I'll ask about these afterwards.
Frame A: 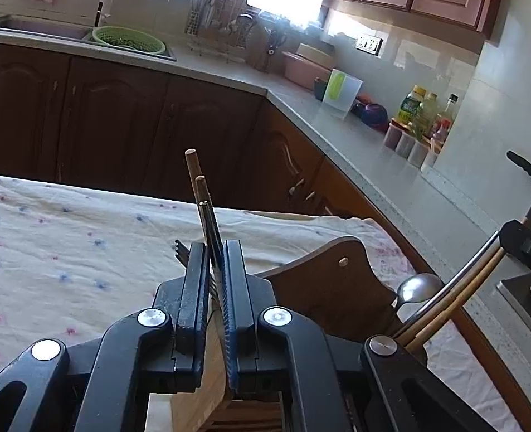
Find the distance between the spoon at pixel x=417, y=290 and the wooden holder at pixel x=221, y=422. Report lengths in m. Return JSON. {"answer_m": 0.166}
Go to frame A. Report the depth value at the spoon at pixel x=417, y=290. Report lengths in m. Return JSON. {"answer_m": 0.242}
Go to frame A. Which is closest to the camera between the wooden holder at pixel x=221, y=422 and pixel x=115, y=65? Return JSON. {"answer": "wooden holder at pixel x=221, y=422"}
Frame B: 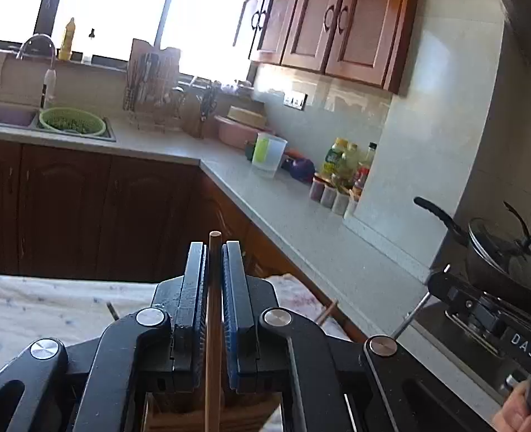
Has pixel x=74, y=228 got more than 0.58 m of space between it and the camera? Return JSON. {"answer": true}
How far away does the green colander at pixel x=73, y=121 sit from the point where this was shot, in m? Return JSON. {"answer_m": 1.264}
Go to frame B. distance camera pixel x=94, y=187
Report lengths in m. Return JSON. {"answer_m": 1.202}
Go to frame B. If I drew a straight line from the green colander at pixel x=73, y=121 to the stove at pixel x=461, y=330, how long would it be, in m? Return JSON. {"answer_m": 1.556}
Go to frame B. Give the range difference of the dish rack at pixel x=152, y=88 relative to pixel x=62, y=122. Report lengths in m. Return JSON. {"answer_m": 0.304}
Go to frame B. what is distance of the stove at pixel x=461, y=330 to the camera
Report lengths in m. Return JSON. {"answer_m": 0.676}
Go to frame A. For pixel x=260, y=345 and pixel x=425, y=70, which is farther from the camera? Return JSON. {"answer": "pixel x=425, y=70"}
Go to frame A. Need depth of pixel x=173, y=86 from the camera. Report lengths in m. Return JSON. {"answer_m": 1.085}
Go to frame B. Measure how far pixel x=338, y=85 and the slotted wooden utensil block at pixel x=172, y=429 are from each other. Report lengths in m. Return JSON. {"answer_m": 1.523}
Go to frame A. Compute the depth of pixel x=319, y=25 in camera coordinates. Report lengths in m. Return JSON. {"answer_m": 1.740}
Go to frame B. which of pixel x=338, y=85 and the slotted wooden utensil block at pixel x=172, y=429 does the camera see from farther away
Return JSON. {"answer": "pixel x=338, y=85"}
